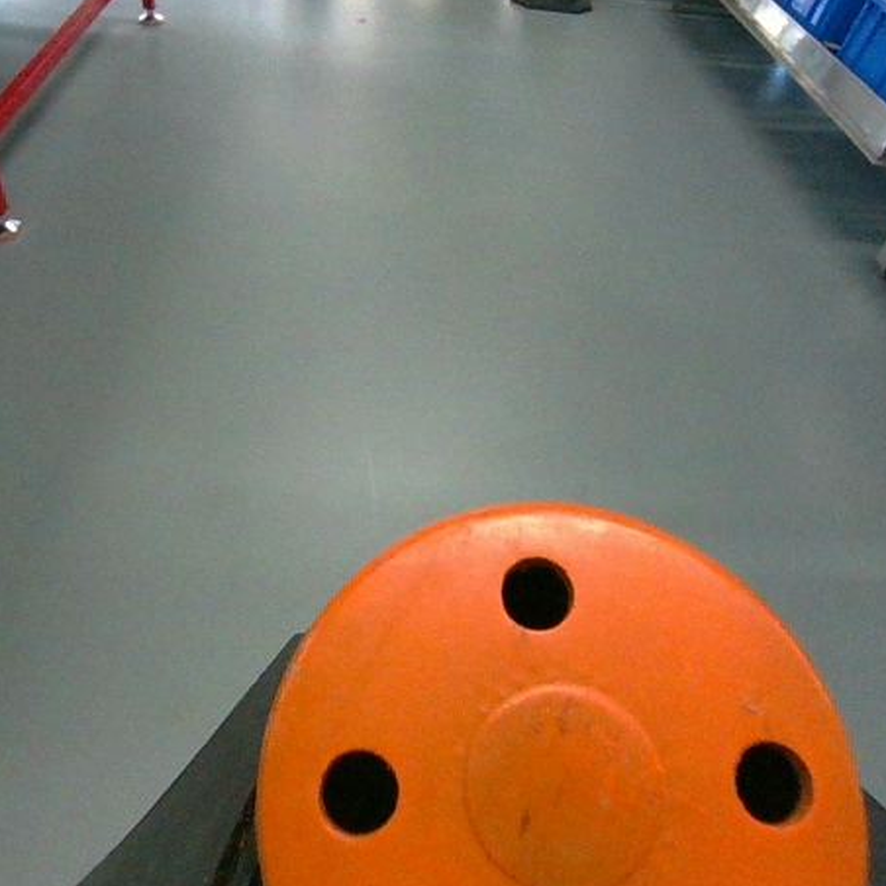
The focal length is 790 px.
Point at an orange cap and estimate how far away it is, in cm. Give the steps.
Pixel: (543, 706)
Edges: (275, 703), (832, 703)
Span in the image = 832 - 275 = 557 px
Actual span ≈ 5.0 cm
Depth = focal length * actual span / span in the image = 790 * 5.0 / 557 = 7.1 cm
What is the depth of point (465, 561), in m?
0.069
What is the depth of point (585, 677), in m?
0.068
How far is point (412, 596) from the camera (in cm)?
6.9
